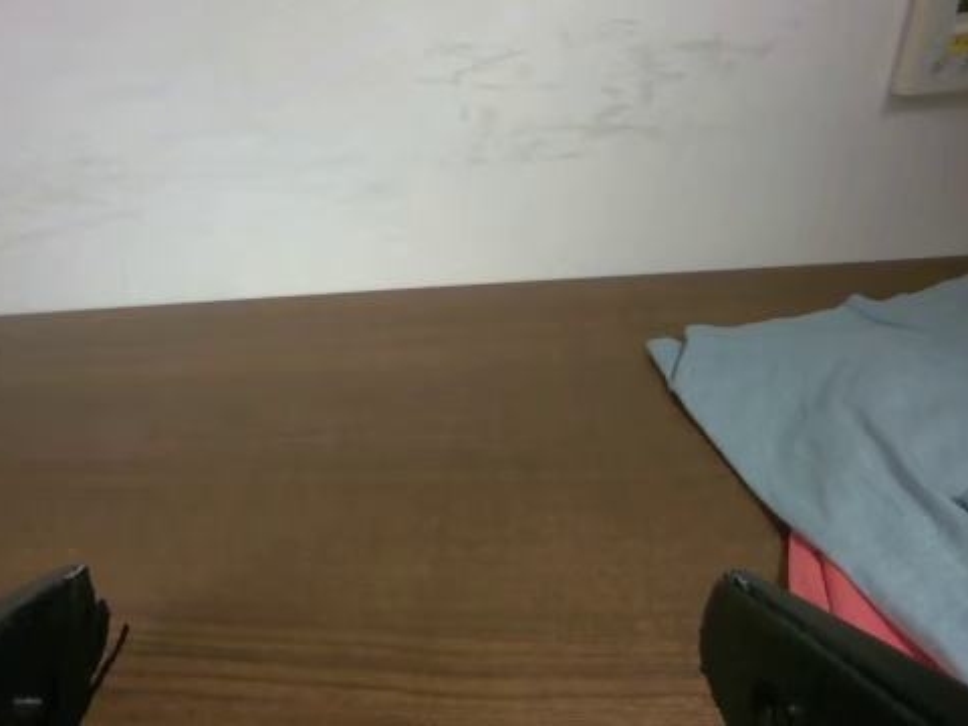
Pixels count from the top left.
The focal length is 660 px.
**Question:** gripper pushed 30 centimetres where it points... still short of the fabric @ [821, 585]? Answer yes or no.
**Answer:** no

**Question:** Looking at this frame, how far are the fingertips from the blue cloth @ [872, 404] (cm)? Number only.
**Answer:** 38.1

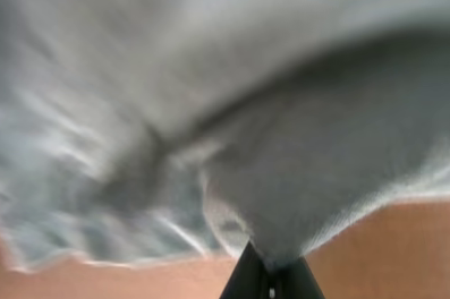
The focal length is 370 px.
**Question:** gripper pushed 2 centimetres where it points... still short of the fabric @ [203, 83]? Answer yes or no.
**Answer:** yes

